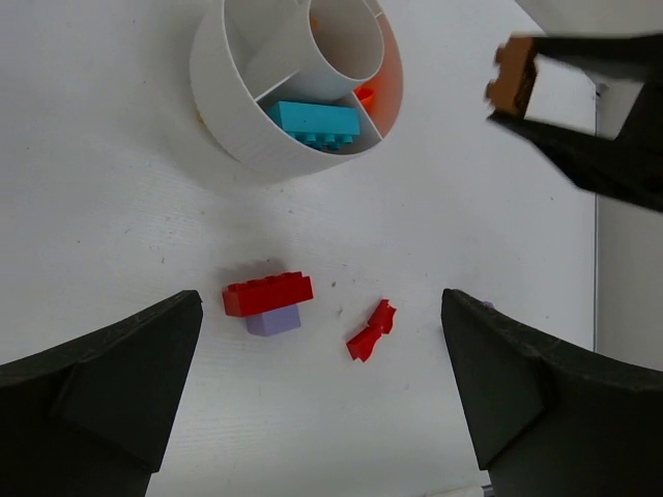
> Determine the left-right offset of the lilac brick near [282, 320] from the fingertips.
3.4 cm to the left
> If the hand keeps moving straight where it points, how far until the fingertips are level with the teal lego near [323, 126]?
About 15.8 cm
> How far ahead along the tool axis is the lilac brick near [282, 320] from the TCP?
About 7.7 cm
